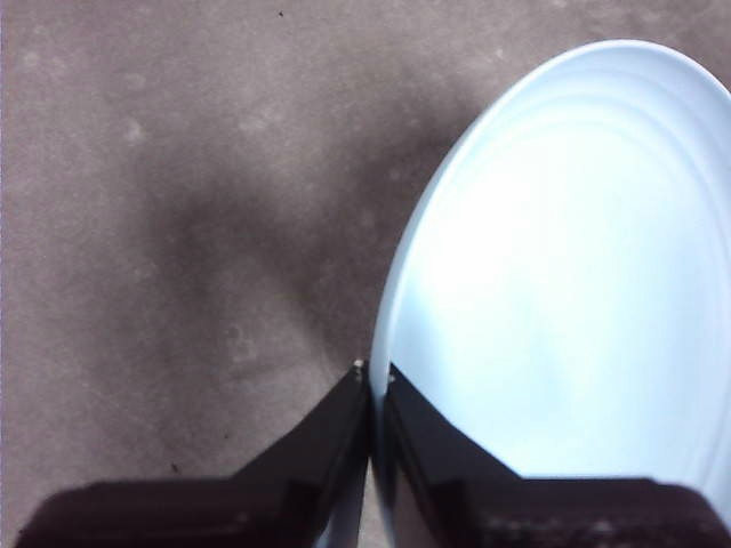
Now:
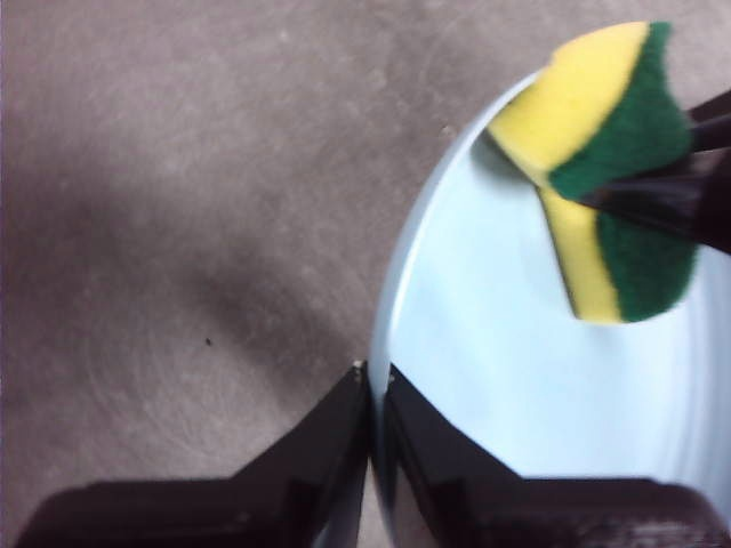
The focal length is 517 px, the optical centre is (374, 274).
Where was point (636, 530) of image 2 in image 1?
on the gripper
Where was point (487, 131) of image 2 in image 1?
moved
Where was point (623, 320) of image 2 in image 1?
out of view
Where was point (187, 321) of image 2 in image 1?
hidden
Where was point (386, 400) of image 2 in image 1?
on the gripper
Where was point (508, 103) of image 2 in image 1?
moved
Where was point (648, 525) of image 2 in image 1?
on the gripper
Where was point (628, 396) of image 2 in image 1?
out of view
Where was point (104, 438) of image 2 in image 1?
hidden
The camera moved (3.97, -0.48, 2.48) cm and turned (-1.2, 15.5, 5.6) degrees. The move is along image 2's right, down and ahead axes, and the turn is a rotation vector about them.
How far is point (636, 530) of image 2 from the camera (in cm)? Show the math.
Same point in image 1: it moves with the camera, so can't triangulate
Estimated depth ≈ 5.2 cm
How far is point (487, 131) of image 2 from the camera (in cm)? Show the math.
Same point in image 1: it moved, so can't triangulate
Estimated depth ≈ 15.8 cm
